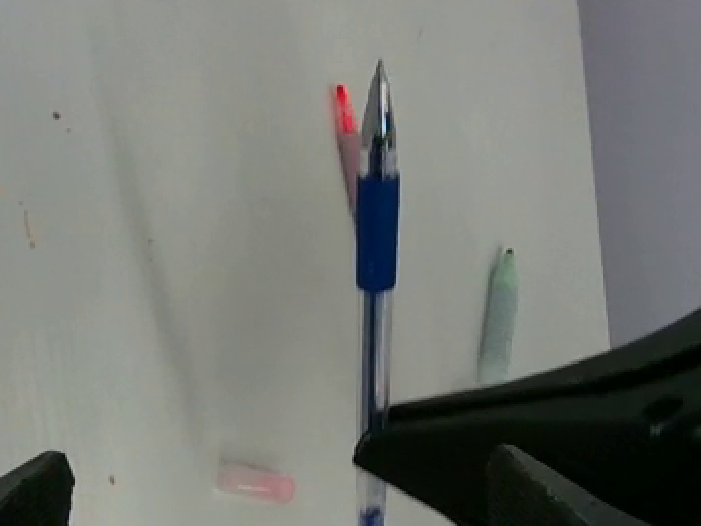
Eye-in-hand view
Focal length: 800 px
Question: how much to nudge the hand left or right for the blue pen @ <376, 181>
[inches]
Answer: right: 0.9

Question: how much to nudge the hand left or right for the pale green marker @ <502, 287>
[inches]
Answer: right: 6.1

Question: how much to nudge the hand left or right for the pink cap @ <240, 480>
[inches]
Answer: left: 0.7

Question: Camera distance of the pink cap @ <240, 480>, in inches? Just the number.
Answer: 14.0

Question: How much reach is still needed along the approach axis to get level with the blue pen @ <376, 181>, in inches? Just the number.
Answer: 2.7

